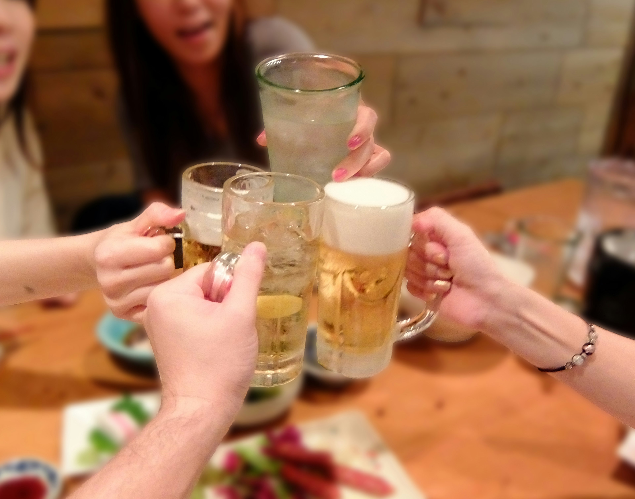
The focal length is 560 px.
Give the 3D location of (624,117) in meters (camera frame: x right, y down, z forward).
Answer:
(1.95, -0.84, 3.55)

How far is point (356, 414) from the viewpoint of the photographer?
45.8 inches

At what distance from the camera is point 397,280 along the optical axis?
0.63 m

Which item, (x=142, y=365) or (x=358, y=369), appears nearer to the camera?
(x=358, y=369)

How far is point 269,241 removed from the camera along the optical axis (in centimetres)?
57

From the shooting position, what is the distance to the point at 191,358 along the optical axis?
1.67ft

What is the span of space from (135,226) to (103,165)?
5.93 ft

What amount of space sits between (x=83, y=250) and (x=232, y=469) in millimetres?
541

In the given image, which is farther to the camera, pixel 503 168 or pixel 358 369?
pixel 503 168

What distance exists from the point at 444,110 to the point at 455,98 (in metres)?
0.09

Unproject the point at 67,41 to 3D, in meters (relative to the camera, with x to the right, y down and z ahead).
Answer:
(-0.93, -0.77, 2.08)

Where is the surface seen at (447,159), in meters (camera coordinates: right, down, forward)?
(0.73, -0.50, 3.14)

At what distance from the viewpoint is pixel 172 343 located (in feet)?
1.69

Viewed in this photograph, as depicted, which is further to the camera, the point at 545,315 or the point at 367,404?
the point at 367,404

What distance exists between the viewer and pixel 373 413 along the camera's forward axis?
46.6 inches

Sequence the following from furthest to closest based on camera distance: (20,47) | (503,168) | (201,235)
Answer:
(503,168) → (20,47) → (201,235)

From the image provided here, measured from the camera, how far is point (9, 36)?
1558 mm

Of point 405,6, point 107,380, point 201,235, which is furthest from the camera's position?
point 405,6

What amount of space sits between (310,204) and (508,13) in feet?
9.36

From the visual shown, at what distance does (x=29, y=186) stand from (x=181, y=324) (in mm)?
1711

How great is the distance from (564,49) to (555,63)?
97 mm

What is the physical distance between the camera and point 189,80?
189 cm

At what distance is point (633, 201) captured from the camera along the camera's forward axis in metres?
1.60
